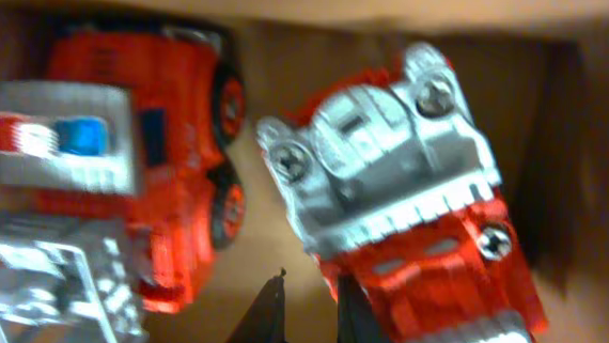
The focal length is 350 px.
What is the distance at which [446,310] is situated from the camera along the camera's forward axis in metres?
0.098

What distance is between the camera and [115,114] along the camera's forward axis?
0.291 feet

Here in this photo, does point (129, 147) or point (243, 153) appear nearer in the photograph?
point (129, 147)

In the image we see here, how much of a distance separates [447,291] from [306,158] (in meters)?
0.055

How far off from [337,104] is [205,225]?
0.068 meters

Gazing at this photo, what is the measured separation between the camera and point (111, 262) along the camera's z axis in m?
0.089

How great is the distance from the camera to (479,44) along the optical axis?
13.4 cm

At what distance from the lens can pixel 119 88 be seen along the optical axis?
91 millimetres

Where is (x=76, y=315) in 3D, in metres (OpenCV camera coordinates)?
(-0.060, 0.038, 0.090)

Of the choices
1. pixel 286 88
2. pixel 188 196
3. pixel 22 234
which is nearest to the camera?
pixel 22 234

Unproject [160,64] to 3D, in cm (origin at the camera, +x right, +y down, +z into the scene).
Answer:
(-4.5, -3.3, 10.7)

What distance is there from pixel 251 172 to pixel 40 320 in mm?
89

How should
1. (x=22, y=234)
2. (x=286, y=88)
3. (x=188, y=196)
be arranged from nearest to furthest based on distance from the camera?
(x=22, y=234) → (x=188, y=196) → (x=286, y=88)

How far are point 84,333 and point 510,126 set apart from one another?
0.547ft

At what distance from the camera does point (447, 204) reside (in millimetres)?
96

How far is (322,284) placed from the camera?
6.57 inches

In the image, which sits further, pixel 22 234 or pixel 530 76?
pixel 530 76

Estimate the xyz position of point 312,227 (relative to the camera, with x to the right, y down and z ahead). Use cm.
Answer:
(0.2, 1.6, 10.1)

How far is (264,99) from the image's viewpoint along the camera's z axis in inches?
5.75

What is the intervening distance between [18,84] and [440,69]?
11.1cm

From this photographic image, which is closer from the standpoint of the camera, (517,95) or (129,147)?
(129,147)

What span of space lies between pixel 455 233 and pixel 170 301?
0.094 meters

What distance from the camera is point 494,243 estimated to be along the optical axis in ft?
0.324
